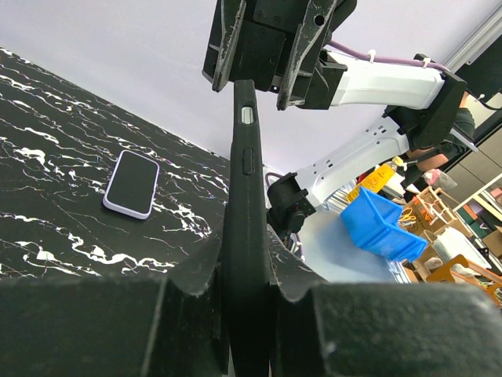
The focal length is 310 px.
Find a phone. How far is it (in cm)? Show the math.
Position in the image: (129, 194)
Edges: (111, 177), (154, 191)
Apparent size = sqrt((154 - 111)^2 + (191 - 177)^2) = 45 px
Real size: about 7.5 cm
Distance from the camera = focal length * real size / apparent size = 310 * 7.5 / 45 = 51.7 cm
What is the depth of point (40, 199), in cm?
42.3
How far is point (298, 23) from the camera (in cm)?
25.1
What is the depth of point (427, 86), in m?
0.43
